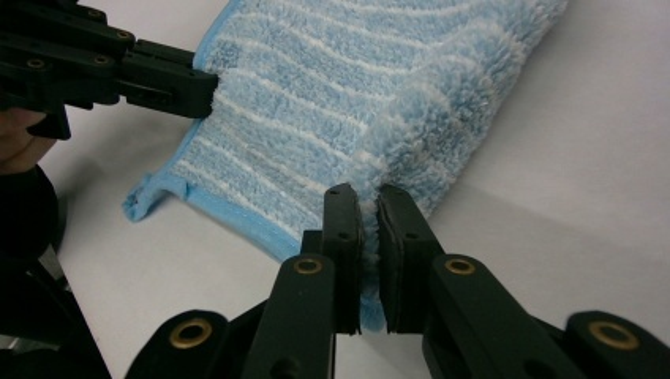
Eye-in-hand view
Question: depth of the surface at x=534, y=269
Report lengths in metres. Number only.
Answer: 0.102

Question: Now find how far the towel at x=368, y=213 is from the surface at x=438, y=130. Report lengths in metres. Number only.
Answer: 0.030

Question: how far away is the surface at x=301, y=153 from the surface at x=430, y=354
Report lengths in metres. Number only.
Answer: 0.082

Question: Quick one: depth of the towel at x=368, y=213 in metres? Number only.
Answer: 0.092

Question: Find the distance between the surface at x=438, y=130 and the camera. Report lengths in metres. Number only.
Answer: 0.094

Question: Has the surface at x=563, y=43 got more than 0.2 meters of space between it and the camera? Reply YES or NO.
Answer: NO

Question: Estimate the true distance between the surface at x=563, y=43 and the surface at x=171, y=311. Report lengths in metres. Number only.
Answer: 0.196

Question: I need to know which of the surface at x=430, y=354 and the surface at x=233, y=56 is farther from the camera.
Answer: surface at x=233, y=56

